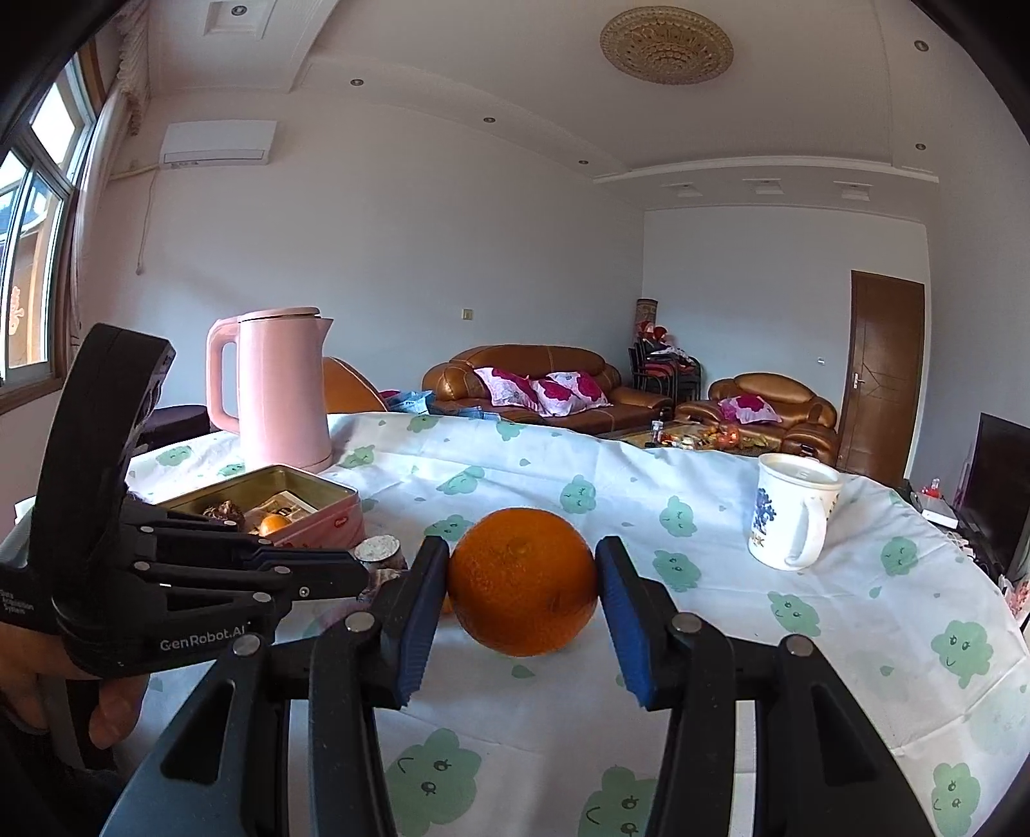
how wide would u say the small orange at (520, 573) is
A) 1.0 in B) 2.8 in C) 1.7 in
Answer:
C
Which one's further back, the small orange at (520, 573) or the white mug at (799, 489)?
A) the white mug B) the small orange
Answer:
A
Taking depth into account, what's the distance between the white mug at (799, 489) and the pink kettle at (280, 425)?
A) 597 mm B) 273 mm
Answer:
A
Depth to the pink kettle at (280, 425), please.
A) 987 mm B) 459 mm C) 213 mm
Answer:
B
